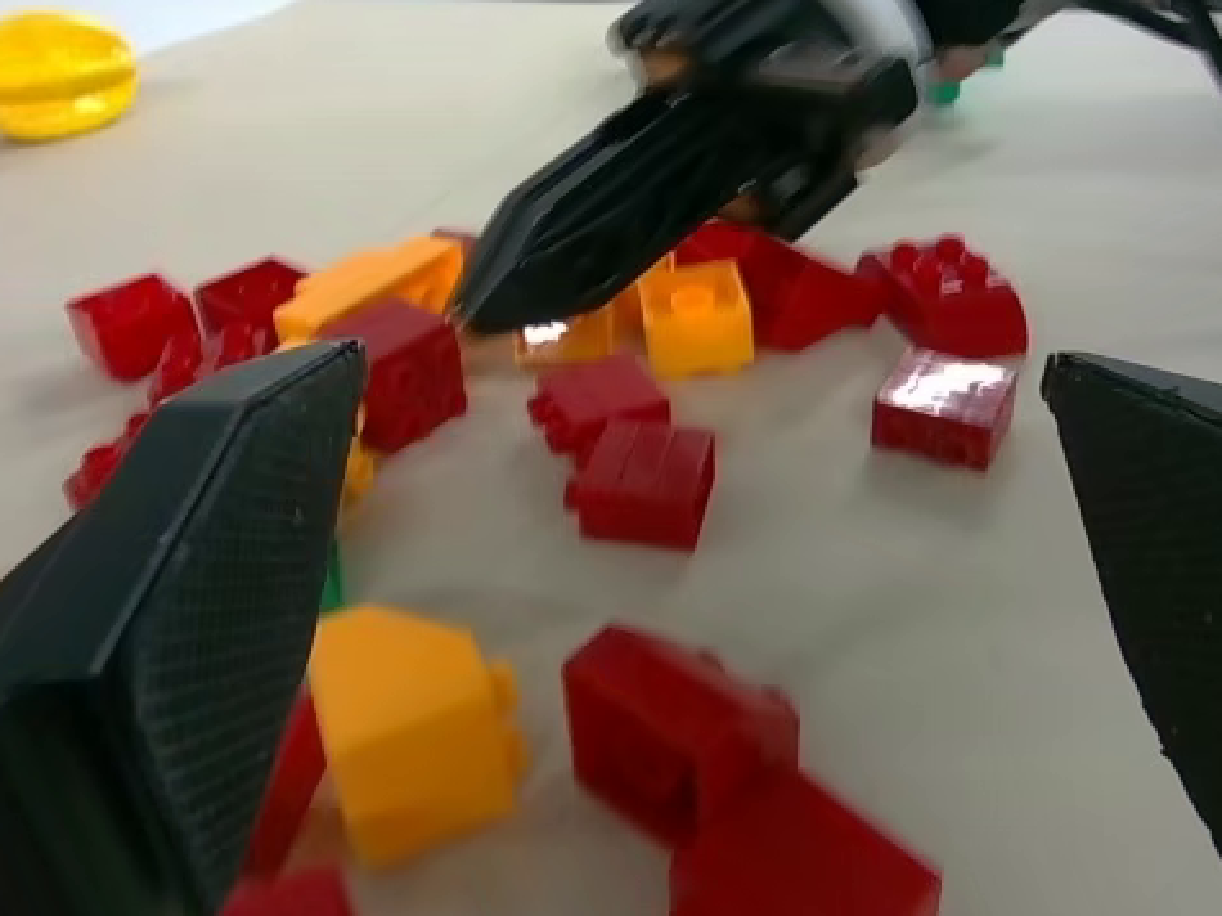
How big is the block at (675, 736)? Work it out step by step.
Real span ≈ 3.9 cm
Edge pixels: (565, 663), (753, 789)
Span in pixels = sqrt((753 - 565)^2 + (789 - 663)^2) = 226 px
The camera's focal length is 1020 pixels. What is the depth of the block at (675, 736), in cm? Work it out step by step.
Distance = focal length * real span / span in pixels = 1020 * 3.9 / 226 = 17.6 cm
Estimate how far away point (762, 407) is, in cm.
30.4
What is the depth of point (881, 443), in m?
0.275
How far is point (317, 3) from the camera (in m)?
0.886
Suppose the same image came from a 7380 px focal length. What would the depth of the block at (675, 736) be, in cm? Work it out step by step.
Distance = focal length * real span / span in pixels = 7380 * 3.9 / 226 = 127.4 cm
